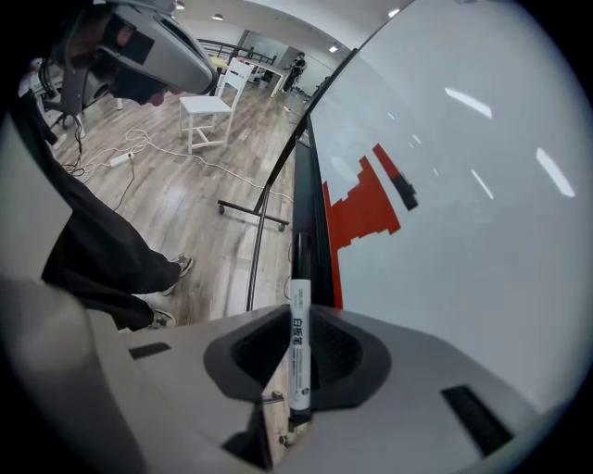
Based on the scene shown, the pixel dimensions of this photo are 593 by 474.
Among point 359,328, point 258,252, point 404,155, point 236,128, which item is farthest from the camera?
point 236,128

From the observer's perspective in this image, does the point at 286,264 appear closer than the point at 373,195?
No

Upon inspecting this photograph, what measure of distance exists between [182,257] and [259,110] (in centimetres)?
302.5

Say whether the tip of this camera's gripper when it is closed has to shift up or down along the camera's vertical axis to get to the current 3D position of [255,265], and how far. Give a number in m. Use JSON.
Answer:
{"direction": "down", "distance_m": 0.067}

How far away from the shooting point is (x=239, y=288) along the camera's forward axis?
844mm

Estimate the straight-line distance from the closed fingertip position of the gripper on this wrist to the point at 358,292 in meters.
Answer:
0.06

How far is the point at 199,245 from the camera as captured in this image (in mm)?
819

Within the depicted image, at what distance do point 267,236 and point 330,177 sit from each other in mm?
959

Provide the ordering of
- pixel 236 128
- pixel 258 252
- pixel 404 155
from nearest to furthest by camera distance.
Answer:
pixel 404 155 → pixel 258 252 → pixel 236 128

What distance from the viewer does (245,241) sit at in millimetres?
1004

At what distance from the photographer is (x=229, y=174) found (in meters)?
1.18

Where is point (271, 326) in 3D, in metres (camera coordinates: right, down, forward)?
(-0.018, 0.059, 0.082)

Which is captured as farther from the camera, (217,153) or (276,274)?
(217,153)

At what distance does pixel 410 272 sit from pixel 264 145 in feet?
6.87

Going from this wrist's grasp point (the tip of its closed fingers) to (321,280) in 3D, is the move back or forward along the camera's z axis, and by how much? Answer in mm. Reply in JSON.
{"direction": "forward", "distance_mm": 45}

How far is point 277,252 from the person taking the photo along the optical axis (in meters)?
1.09

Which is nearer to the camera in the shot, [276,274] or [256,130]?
[276,274]

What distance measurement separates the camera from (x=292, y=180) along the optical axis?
1627mm

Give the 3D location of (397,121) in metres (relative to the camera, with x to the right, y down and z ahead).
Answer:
(0.107, -0.125, 0.107)

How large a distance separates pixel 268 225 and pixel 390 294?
1128 millimetres

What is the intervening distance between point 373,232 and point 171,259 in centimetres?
104.6

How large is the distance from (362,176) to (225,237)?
1.00 metres

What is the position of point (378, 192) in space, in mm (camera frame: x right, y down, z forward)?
(77, -44, 123)

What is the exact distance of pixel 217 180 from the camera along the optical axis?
108.4 centimetres

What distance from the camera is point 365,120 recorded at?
157 millimetres

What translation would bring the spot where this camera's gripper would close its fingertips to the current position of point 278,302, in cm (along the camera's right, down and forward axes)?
(-14.1, 40.7, 81.7)

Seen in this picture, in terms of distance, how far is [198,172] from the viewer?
40.12 inches
